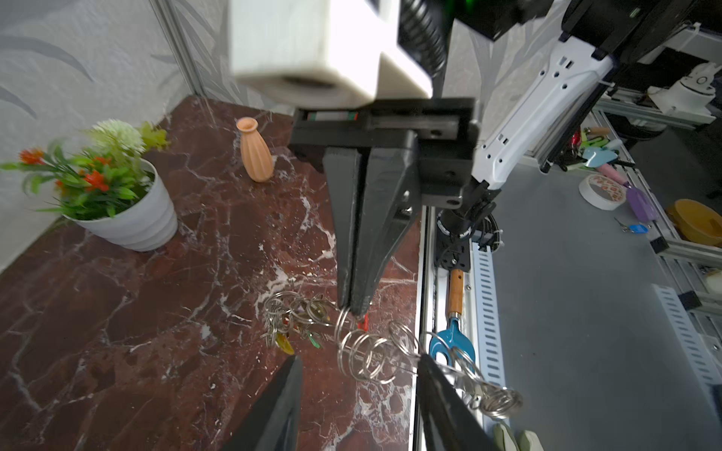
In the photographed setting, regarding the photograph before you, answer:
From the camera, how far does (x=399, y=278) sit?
1.584ft

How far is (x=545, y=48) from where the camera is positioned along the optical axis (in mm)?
551

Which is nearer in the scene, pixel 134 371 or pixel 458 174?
pixel 458 174

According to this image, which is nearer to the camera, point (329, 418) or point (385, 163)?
point (385, 163)

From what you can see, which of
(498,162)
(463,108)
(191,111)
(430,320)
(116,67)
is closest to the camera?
(463,108)

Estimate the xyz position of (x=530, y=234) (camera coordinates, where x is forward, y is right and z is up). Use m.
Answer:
(0.564, 0.381, -0.021)

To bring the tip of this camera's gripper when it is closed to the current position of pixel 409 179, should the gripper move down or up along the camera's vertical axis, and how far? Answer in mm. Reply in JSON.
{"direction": "up", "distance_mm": 72}

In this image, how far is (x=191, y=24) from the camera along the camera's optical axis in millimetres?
654

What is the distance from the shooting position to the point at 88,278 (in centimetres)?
43.3

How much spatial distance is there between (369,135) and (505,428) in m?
0.429

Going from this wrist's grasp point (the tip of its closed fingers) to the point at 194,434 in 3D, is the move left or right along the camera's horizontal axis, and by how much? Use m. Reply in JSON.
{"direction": "left", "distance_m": 0.218}

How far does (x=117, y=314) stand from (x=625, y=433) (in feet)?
2.624

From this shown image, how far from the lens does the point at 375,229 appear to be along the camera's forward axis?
12.4 cm

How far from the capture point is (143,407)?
34.7 centimetres

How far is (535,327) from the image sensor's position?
45.0cm

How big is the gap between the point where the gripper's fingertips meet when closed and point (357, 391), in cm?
33.6

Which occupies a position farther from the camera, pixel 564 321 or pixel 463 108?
pixel 564 321

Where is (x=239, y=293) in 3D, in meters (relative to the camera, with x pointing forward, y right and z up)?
(0.442, -0.210, -0.112)

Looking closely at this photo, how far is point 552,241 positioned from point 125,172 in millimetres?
799

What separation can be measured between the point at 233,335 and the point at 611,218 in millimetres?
852

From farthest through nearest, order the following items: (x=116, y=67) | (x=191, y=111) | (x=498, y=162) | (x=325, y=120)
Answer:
1. (x=191, y=111)
2. (x=116, y=67)
3. (x=498, y=162)
4. (x=325, y=120)

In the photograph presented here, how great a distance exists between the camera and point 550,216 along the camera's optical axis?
1.962ft

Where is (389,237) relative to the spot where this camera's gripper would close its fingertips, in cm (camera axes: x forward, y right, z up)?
(6.1, 1.9, 4.4)

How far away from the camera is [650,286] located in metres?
0.515

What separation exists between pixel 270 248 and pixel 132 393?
268mm

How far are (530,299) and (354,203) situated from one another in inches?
19.59

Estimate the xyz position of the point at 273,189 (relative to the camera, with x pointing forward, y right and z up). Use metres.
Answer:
(0.575, -0.195, 0.073)
